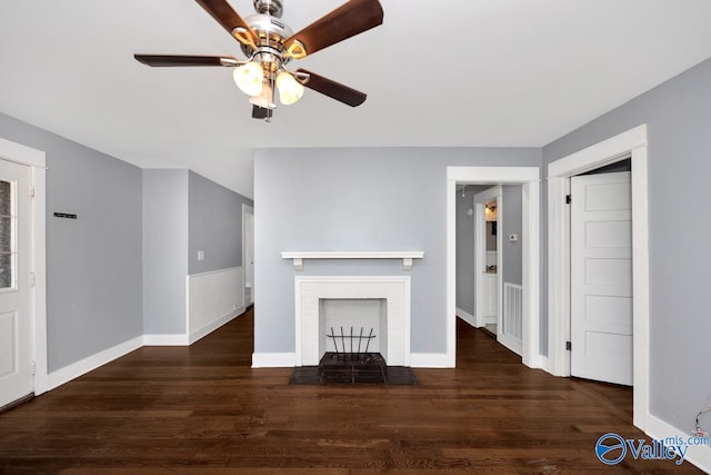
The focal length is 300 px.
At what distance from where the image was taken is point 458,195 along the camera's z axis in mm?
5148

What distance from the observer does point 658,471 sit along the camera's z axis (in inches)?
69.4

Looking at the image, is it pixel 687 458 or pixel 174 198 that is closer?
pixel 687 458

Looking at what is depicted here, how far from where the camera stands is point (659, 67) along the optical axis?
1780 mm

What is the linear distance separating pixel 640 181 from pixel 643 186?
0.04 meters

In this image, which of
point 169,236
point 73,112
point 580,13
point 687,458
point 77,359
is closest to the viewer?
point 580,13

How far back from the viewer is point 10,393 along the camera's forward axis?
240 centimetres

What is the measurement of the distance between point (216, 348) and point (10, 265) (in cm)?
206

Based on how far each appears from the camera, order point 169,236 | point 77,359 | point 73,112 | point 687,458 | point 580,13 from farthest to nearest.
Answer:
point 169,236, point 77,359, point 73,112, point 687,458, point 580,13

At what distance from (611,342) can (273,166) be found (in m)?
3.70

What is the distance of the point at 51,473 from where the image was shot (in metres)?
1.74

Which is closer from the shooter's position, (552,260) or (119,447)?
(119,447)

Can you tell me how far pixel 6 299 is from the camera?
2.38 m

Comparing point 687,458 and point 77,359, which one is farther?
point 77,359

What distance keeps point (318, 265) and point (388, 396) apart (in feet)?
4.63

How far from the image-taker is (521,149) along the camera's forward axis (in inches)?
127

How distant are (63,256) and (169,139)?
4.92 ft

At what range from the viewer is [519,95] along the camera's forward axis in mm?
2096

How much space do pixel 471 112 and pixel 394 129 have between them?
658mm

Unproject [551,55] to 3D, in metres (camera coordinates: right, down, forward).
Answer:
(1.08, -1.01, 1.66)

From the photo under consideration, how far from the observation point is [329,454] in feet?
6.16

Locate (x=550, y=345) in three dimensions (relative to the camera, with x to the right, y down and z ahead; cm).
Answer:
(197, 109, 303)

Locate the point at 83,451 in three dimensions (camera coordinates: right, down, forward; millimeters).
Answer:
(-1734, 1362, 1917)
